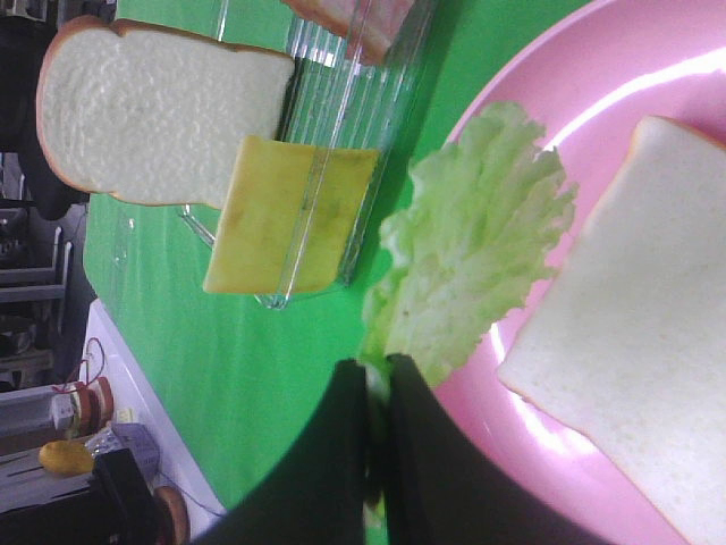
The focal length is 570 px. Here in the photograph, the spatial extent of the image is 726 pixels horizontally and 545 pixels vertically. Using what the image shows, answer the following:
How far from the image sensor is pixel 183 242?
1.525 ft

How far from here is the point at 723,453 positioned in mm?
156

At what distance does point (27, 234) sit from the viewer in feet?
10.841

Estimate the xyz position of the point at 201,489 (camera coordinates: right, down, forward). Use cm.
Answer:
(-26.0, 38.1, 91.8)

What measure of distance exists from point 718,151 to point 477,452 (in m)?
0.130

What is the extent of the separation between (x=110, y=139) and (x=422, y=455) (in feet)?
0.923

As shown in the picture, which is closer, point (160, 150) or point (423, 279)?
point (423, 279)

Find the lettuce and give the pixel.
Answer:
[471,261]

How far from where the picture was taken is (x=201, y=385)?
44.4cm

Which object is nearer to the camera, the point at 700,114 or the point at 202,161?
the point at 700,114

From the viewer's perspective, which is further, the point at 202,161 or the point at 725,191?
the point at 202,161

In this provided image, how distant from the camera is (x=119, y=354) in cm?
114.4

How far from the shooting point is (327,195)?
269 mm

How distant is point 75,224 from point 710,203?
289.6 centimetres

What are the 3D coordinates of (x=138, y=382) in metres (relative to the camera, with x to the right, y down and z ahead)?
(-0.426, 0.246, 1.086)

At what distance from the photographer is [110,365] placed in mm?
1181

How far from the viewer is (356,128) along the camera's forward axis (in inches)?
11.93

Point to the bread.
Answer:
[635,329]

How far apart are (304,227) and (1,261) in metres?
3.518
